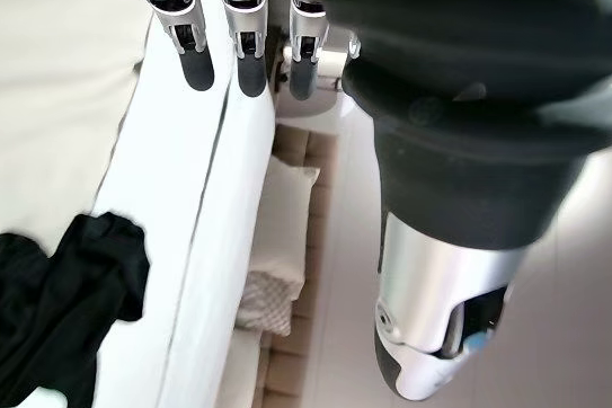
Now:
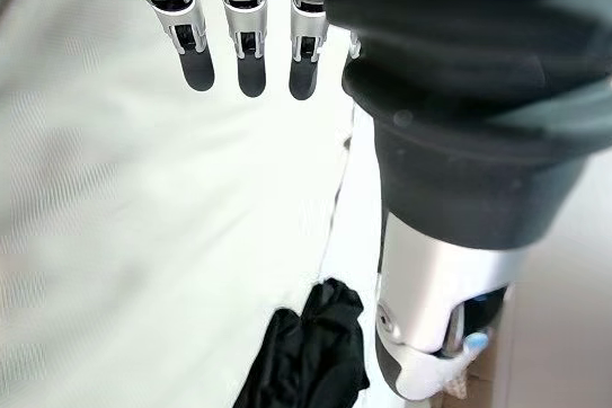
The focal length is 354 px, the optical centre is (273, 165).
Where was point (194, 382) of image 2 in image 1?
out of view
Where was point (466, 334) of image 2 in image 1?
on the gripper
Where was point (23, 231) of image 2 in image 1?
out of view
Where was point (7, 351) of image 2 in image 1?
out of view
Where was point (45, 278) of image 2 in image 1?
out of view
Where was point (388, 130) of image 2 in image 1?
on the gripper
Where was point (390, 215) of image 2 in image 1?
on the gripper
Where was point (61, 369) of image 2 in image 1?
out of view
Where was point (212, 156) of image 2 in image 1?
out of view
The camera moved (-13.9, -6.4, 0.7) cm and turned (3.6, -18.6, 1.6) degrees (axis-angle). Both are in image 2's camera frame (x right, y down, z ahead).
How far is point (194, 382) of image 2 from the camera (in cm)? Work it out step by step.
In image 1: out of view, so can't triangulate
Depth ≈ 34.2 cm
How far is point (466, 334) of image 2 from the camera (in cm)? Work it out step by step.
In image 1: it moves with the camera, so can't triangulate
Depth ≈ 8.4 cm
